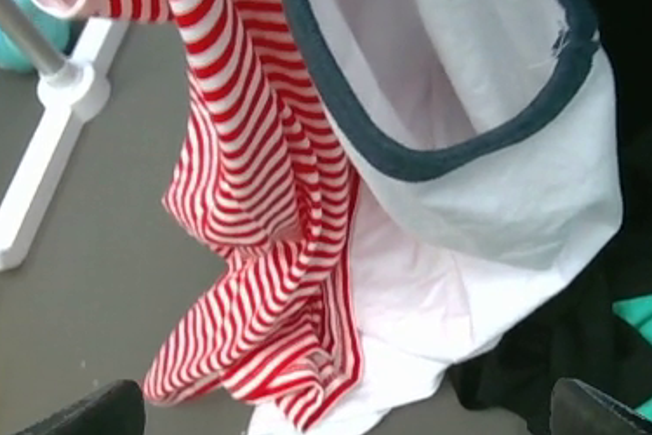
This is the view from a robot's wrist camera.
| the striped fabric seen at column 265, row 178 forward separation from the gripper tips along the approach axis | 0.146 m. |
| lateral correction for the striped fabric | Left. |
